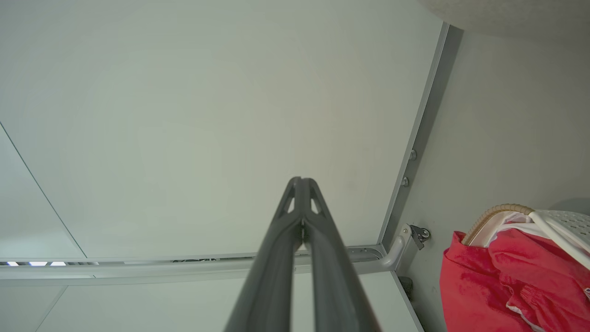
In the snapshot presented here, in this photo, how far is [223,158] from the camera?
2.232 ft

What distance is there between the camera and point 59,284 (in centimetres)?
68.1

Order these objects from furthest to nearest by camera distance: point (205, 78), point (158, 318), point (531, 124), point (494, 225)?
point (158, 318)
point (205, 78)
point (531, 124)
point (494, 225)

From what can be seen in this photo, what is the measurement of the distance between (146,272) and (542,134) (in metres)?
1.092

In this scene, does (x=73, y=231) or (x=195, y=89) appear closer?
(x=195, y=89)

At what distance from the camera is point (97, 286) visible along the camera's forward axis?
0.692 m

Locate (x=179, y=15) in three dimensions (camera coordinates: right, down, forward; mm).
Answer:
(-260, -336, 496)

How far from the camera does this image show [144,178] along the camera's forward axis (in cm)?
67.9

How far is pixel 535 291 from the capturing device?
307 millimetres

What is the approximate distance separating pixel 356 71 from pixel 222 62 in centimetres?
34.0

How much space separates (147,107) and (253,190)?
1.248ft

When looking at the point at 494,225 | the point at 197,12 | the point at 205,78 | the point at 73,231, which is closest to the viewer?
the point at 494,225

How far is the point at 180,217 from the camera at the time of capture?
0.771 m

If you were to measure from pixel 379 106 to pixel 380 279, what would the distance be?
585 mm

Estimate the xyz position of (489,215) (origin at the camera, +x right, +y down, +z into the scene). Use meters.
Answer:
(0.315, 0.081, 0.356)

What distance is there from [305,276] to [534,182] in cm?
66.1

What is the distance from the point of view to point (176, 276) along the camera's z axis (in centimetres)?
74.3

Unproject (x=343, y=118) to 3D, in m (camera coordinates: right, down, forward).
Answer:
(0.139, -0.134, 0.649)

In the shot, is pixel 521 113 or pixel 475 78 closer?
pixel 521 113

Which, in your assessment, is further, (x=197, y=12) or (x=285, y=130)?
(x=285, y=130)

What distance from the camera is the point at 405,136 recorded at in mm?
691

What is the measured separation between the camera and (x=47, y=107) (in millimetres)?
548

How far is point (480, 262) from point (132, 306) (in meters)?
0.892
